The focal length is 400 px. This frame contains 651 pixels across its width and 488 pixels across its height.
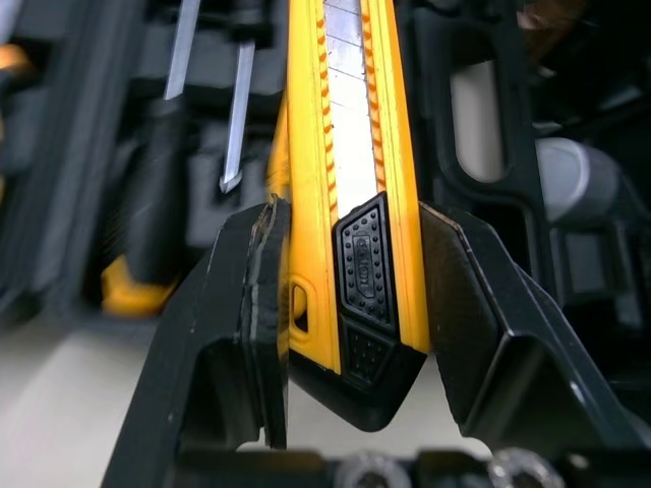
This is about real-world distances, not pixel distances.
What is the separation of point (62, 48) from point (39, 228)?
0.065 meters

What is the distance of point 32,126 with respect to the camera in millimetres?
125

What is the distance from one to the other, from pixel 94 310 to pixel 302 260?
6.8cm

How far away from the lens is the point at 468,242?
0.230 feet

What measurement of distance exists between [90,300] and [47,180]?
40 millimetres

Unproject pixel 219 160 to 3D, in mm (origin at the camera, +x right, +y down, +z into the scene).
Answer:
(-34, -26, 126)

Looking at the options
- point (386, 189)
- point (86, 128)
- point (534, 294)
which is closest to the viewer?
point (534, 294)

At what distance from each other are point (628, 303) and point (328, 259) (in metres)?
0.137

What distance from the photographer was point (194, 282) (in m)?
0.067

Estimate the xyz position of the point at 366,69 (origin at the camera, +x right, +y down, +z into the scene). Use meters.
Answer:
(0.011, -0.045, 0.103)

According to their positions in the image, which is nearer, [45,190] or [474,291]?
[474,291]

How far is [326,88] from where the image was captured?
0.100m

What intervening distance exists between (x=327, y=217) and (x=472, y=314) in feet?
0.124

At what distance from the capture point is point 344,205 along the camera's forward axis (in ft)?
0.293

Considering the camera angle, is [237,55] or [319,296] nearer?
[319,296]

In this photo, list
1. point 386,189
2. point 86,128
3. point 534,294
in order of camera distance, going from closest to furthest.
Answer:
1. point 534,294
2. point 386,189
3. point 86,128

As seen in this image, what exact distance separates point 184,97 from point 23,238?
64 millimetres

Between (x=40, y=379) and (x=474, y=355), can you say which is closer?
(x=474, y=355)

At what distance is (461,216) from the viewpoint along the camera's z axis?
0.076 m

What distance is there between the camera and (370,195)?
0.090 m

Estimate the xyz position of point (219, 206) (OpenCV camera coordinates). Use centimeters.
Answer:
(-3.1, -1.1, 11.8)

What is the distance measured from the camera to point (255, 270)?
0.066m

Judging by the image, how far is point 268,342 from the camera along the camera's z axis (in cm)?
5.6
